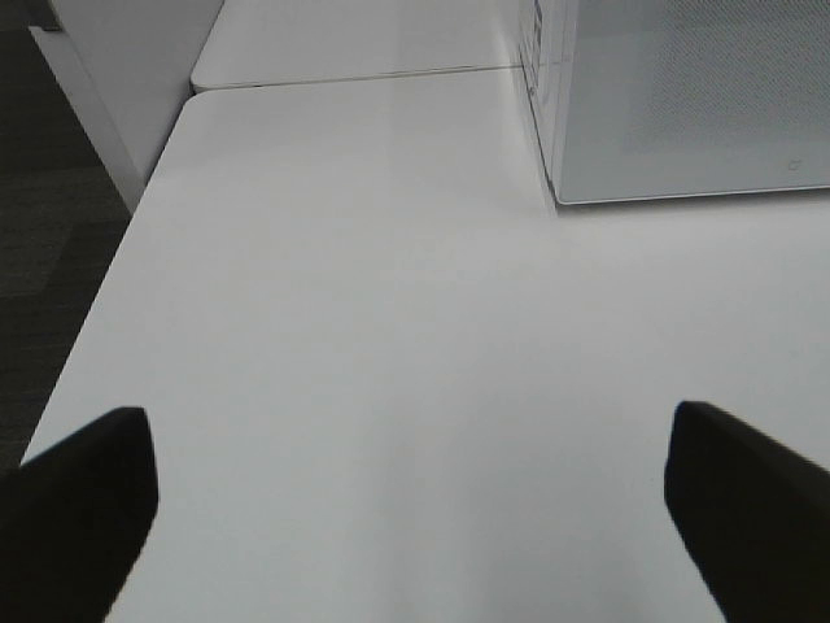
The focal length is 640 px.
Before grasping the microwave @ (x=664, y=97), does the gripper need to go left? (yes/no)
No.
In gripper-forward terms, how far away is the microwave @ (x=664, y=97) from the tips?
~363 millimeters.
